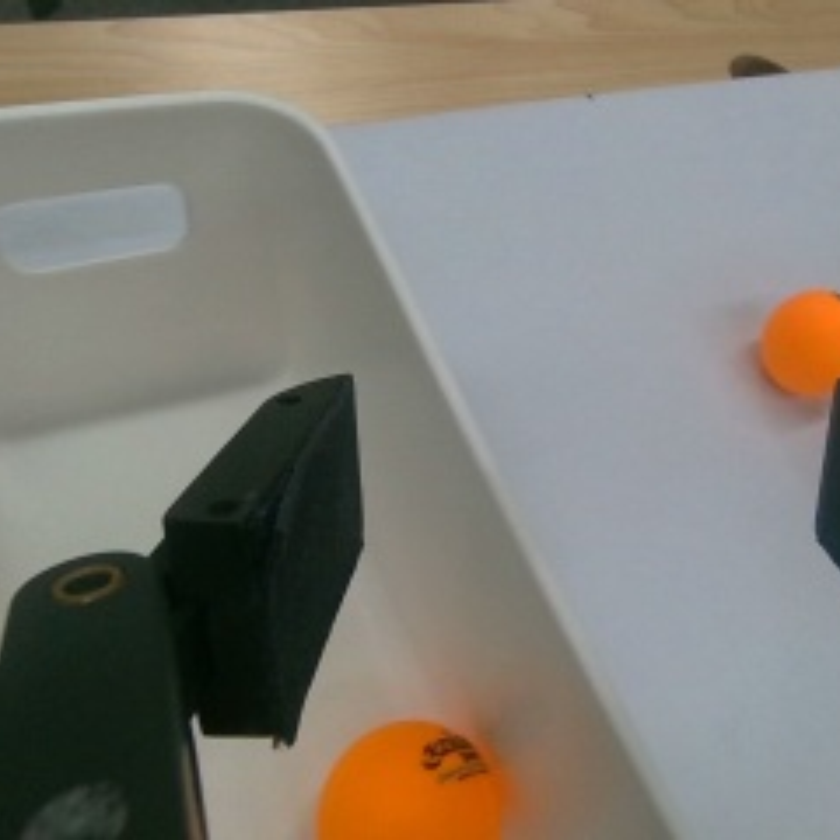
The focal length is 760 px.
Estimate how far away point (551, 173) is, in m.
0.325
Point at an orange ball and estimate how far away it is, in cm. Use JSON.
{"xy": [817, 348], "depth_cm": 27.3}
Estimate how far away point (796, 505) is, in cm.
27.2
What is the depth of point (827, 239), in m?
0.354
